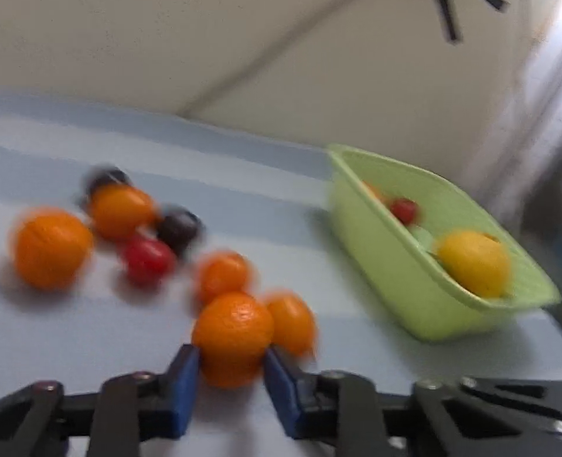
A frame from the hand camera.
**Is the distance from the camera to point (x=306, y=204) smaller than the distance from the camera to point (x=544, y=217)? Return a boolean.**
True

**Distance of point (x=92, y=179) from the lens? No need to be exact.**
224 mm

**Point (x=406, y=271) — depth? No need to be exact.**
252 mm

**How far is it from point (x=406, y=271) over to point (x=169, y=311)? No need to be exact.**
139 mm

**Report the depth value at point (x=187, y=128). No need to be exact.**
391 mm

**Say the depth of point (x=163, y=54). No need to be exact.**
367 mm

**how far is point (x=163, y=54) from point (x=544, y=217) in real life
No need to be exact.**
540 mm

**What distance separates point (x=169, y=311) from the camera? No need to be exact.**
195 mm

